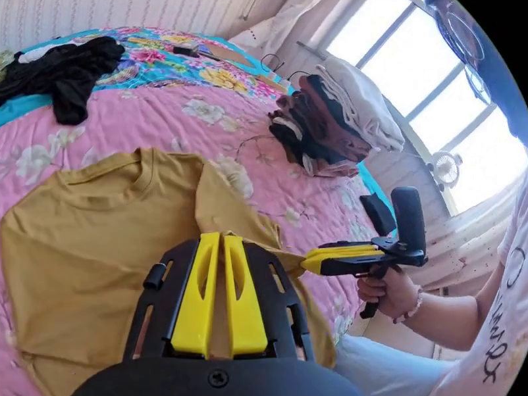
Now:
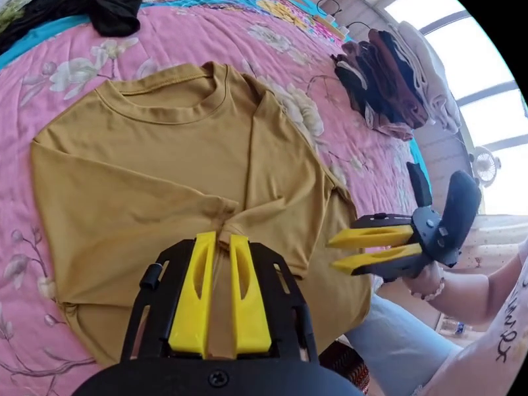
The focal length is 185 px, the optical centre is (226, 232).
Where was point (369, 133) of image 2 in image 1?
[309, 181]
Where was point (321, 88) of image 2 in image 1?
[252, 150]
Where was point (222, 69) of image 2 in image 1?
[149, 153]
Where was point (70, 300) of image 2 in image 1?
[28, 350]
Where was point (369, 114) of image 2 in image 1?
[307, 162]
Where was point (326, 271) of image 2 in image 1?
hidden
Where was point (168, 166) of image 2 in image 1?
[100, 247]
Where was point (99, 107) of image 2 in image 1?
[50, 195]
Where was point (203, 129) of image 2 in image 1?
[130, 212]
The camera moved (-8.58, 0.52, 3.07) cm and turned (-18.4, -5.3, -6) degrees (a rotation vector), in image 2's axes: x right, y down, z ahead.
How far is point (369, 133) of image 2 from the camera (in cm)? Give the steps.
Match in image 1: (309, 181)
Lens distortion: too large to triangulate
Depth by eye ≈ 36.9 cm
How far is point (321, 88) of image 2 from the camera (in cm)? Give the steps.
Match in image 1: (252, 150)
Lens distortion: too large to triangulate
Depth by eye ≈ 31.3 cm
